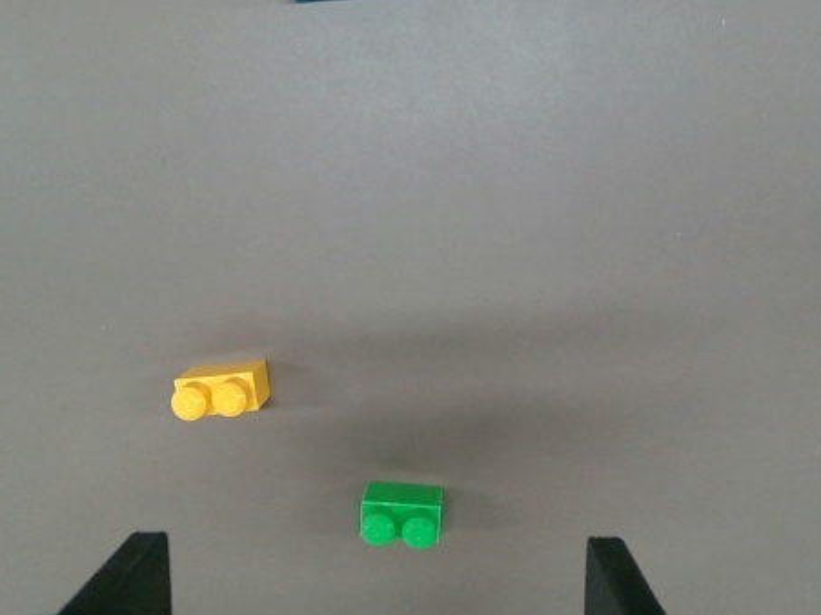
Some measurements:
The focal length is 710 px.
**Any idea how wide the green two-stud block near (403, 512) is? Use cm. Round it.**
6 cm

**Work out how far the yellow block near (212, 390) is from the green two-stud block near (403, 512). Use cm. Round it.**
Roughly 17 cm.

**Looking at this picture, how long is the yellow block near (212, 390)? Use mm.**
About 71 mm, I think.

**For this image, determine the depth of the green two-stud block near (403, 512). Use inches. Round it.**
It's roughly 21 in from the lens.

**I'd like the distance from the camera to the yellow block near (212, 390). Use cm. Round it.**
Looks like 53 cm.

